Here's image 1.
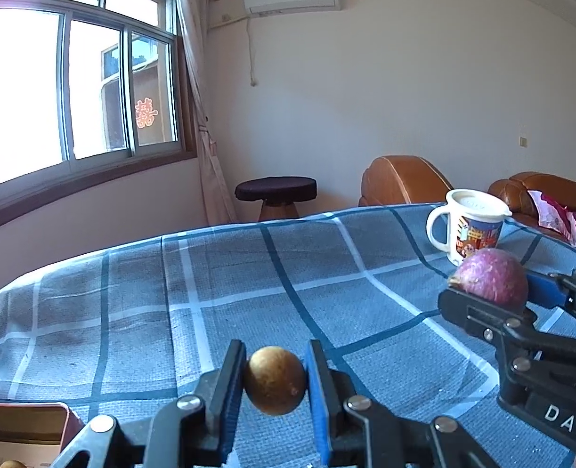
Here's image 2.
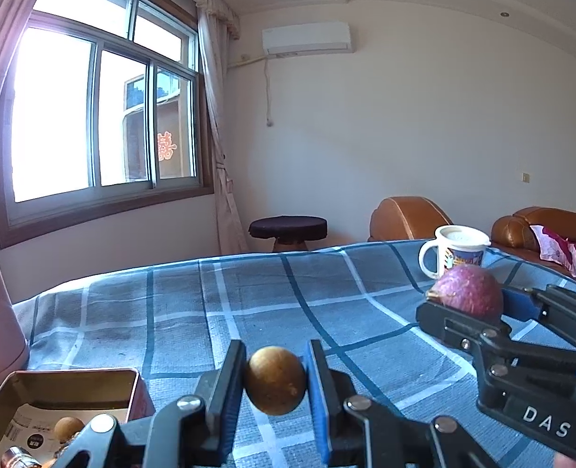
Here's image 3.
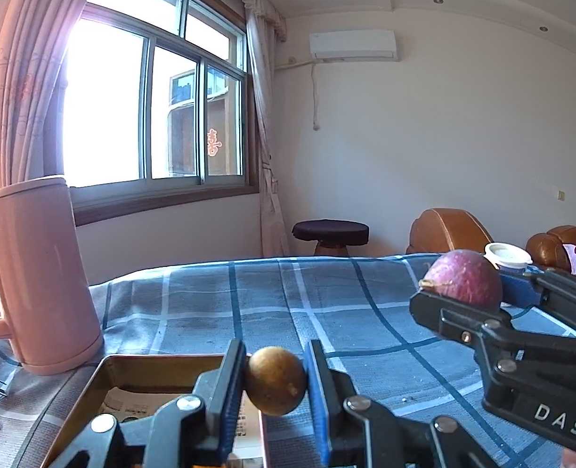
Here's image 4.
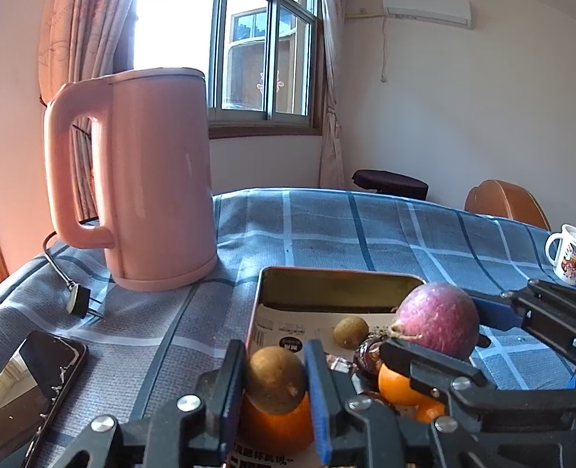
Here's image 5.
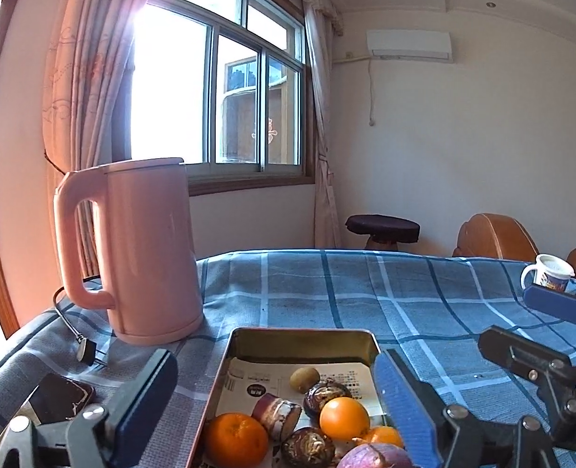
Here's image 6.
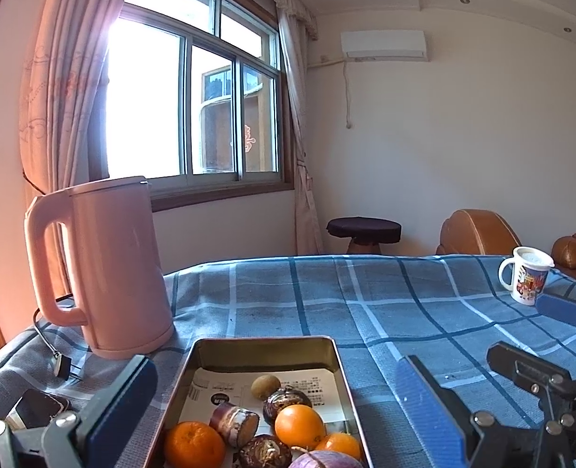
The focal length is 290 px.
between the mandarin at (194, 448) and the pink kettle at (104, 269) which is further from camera Probably the pink kettle.
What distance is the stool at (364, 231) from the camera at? 83.4 inches.
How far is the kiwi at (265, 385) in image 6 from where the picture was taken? I'd say 9.6 inches.
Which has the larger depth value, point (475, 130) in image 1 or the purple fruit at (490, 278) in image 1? Point (475, 130) in image 1 sits farther back.
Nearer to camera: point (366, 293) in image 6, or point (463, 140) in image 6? Looks like point (366, 293) in image 6.
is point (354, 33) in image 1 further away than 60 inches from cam yes
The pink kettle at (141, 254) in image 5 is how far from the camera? I'd say 11.9 inches.
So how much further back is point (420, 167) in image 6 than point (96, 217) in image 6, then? 80.9 inches.
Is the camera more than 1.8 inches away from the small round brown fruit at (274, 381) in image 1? yes
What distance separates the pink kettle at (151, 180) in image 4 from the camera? I'd say 9.9 inches.
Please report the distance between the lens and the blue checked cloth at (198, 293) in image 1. I'd say 11.6 inches.
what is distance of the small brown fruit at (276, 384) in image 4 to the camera Its depth is about 3.6 inches.
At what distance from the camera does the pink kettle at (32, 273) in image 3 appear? Looks like 8.8 inches.
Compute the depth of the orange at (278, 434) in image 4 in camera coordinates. 4.6 inches from the camera.
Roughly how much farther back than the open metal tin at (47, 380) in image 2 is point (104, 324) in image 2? It's 5.8 inches deeper.
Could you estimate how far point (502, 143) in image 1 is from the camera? Depth: 79.6 inches.
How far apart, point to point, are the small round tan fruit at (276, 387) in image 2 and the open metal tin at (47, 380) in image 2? About 9.0 inches, straight-line.
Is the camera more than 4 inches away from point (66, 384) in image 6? yes
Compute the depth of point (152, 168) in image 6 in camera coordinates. It's roughly 51.0 inches from the lens.
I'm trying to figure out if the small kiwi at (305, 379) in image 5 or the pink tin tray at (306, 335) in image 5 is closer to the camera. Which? That's the small kiwi.
